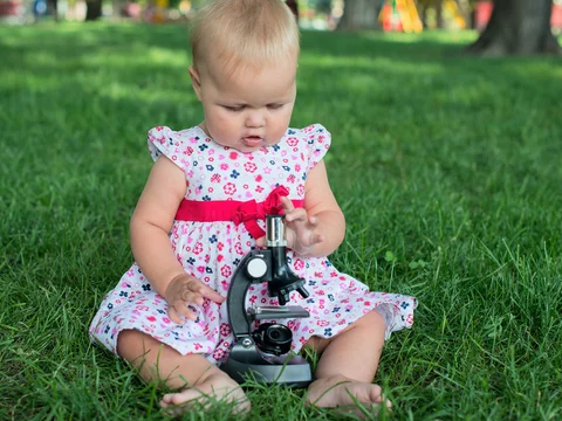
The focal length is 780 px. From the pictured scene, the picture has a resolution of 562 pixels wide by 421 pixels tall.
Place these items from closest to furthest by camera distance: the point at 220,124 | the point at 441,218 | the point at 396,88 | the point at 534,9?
the point at 220,124 < the point at 441,218 < the point at 396,88 < the point at 534,9

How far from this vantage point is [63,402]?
1.65 meters

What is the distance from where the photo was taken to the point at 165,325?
1.87 metres

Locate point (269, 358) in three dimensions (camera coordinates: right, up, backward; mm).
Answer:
(-26, -348, -1845)

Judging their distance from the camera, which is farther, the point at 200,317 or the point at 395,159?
the point at 395,159

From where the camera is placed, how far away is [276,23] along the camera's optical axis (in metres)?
1.86

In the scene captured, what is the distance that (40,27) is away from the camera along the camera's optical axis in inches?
605

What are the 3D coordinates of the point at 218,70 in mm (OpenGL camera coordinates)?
(-148, 329, -1845)

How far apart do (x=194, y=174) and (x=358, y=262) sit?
2.40ft

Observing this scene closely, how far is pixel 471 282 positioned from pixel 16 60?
7.31 metres

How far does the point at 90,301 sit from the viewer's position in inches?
87.7

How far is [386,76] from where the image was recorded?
782 cm

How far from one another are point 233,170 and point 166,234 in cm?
24

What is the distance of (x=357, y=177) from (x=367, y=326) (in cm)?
185

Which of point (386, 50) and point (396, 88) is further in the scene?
point (386, 50)

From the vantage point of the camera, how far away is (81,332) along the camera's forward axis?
202 centimetres

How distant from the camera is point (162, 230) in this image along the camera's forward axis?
203 centimetres

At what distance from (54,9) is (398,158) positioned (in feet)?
143

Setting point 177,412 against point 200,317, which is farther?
point 200,317

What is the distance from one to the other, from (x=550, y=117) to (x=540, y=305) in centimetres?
368

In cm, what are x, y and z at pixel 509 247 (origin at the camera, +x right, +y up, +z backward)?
(78, -13, -270)

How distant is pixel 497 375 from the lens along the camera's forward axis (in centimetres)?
185

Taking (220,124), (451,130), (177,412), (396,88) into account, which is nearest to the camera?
(177,412)
